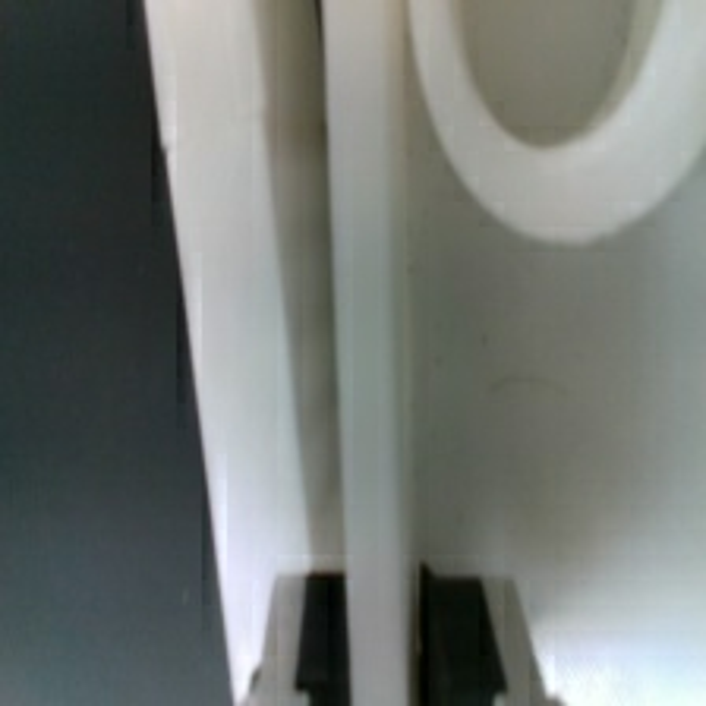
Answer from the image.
Can you tell me which is farther away, the point at (572, 80) or the point at (14, 559)?
[A] the point at (14, 559)
[B] the point at (572, 80)
A
which one closer to camera, the point at (575, 45) or the point at (39, 341)?
[A] the point at (39, 341)
[B] the point at (575, 45)
B
Tell me how far into the scene the point at (14, 156) sits, measured from the camera.
[A] 0.14 m
[B] 0.69 m
[C] 0.32 m
A
Quick one: depth of the point at (83, 67)?
[A] 0.50 m
[B] 0.26 m
[C] 0.13 m
C
Does the point at (96, 433) sit beyond the 0.11 m mark from the camera?
[A] Yes
[B] No
A
